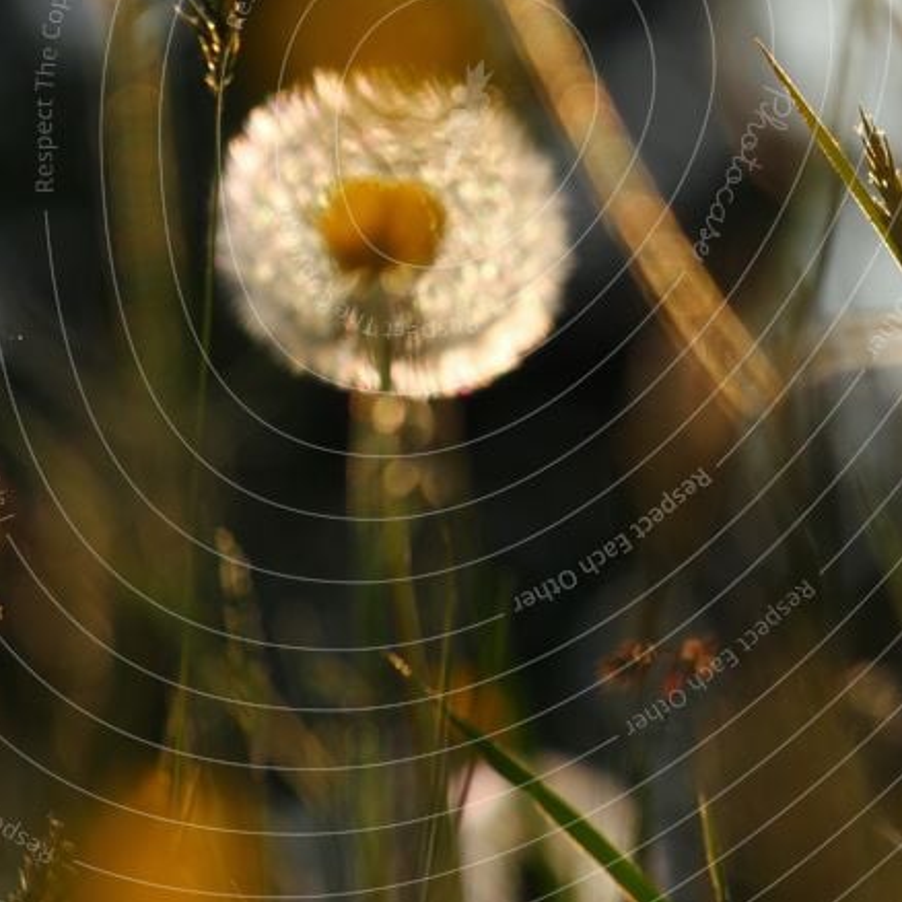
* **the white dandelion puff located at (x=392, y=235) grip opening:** 4.5 centimeters
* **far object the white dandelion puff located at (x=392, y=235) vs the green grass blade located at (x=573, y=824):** the white dandelion puff
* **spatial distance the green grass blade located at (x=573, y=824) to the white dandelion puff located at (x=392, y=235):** 8.4 centimeters
